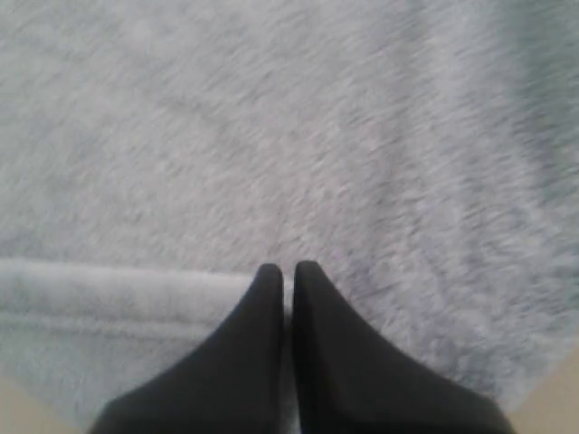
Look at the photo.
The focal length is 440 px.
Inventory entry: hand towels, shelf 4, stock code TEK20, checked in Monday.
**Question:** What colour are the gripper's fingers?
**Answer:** The gripper's fingers are black.

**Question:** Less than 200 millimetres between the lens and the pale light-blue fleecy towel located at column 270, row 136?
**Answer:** yep

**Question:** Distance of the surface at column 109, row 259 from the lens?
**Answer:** 150 millimetres

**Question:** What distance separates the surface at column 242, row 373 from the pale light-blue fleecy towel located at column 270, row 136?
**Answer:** 91 millimetres

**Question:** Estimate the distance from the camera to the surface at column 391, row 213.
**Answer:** 135 millimetres

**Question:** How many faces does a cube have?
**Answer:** A cube has six faces.

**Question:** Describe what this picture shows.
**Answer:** A close-up of a soft, fluffy cloth with a stitched hem band, with a gripper's two fingers reaching in from the bottom edge.

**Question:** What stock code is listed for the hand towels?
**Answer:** TEK20

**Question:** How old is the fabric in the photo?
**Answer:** Can't tell from the photo.

